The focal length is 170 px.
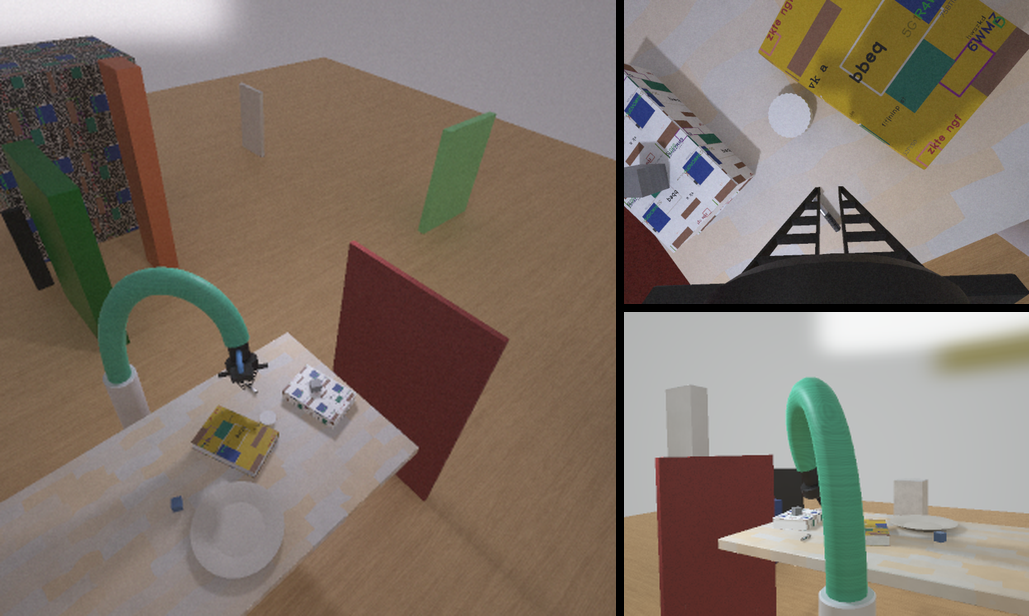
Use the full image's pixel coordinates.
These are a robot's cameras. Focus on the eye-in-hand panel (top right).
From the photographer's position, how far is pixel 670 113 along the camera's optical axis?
6.74 inches

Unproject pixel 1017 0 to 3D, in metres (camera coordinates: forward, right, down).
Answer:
(0.149, 0.166, -0.132)

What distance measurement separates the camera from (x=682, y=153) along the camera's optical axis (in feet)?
0.559

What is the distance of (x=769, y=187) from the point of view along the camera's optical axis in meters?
0.202

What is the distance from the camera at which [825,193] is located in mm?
195

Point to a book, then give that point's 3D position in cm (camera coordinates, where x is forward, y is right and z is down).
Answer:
(897, 63), at (14.2, 5.9, -7.3)

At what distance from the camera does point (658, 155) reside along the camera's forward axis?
0.174 metres

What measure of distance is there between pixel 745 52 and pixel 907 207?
0.241 metres

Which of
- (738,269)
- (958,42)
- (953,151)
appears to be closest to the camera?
(958,42)

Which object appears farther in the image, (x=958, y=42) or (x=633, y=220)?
(x=633, y=220)

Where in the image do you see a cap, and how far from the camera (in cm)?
[790,115], 17.4 cm

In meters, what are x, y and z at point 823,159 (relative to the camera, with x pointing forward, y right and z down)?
(0.190, -0.004, 0.009)

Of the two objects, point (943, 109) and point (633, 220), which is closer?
point (943, 109)

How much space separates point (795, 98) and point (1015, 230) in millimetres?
428

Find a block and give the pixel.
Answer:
[645, 180]

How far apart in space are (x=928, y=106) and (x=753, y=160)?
0.185m

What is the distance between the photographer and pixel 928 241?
19.0 centimetres

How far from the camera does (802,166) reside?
194 mm

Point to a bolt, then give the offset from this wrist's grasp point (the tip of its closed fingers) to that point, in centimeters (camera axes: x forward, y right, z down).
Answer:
(828, 217), offset (7.8, 0.1, 4.7)

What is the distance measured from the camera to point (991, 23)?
131mm

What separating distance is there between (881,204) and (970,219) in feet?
0.306
